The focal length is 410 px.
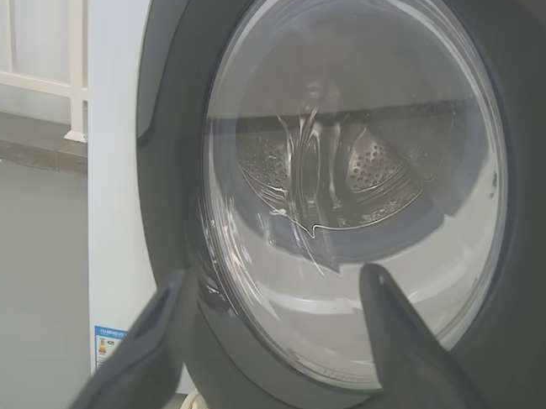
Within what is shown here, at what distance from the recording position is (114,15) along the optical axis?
0.417 m

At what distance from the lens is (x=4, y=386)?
0.636 meters

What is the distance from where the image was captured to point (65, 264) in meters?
0.914

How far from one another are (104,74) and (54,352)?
1.658 ft

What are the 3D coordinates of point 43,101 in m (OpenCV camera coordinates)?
(-0.726, -0.328, 1.334)

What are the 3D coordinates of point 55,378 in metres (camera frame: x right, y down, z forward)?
(-0.343, 0.275, 0.666)

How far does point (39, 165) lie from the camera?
131.0 centimetres

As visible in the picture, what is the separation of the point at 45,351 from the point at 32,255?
0.292 m

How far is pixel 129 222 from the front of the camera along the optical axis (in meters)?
0.518

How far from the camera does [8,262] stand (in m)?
0.889

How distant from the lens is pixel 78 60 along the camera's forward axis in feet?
3.955

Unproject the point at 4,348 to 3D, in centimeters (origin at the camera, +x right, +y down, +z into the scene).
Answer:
(-44.3, 23.9, 69.6)

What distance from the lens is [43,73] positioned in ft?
4.103

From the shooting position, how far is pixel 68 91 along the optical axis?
125.8 cm
